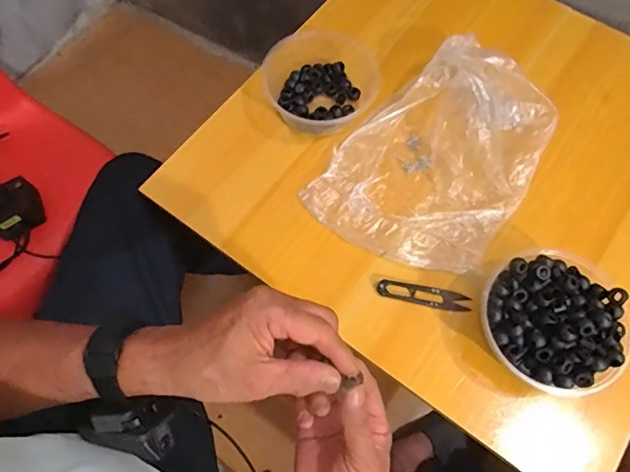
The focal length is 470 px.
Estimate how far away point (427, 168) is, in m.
0.531
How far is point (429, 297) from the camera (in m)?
0.527
